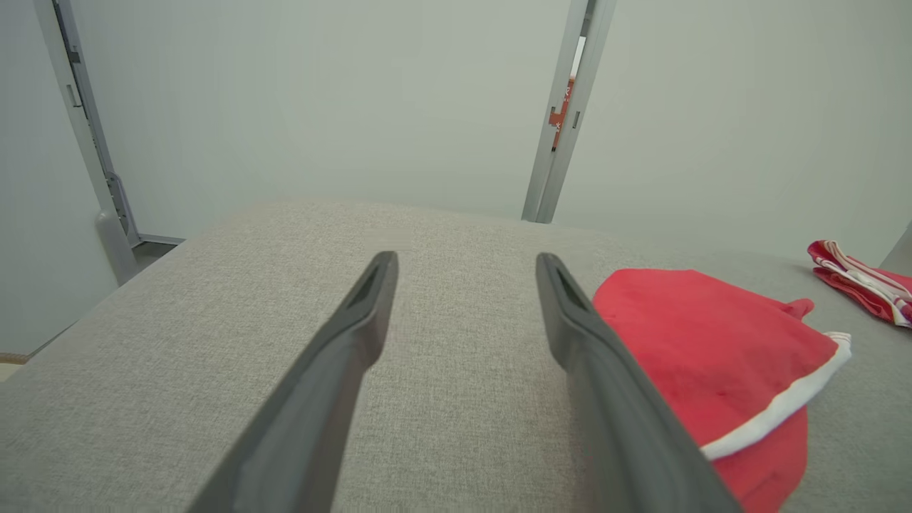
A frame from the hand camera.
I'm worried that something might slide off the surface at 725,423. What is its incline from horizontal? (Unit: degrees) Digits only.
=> 22
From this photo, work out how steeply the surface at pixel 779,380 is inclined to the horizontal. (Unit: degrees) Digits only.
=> 39
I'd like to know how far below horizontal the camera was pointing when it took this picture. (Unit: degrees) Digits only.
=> 33
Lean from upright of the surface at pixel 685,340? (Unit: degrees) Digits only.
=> 72
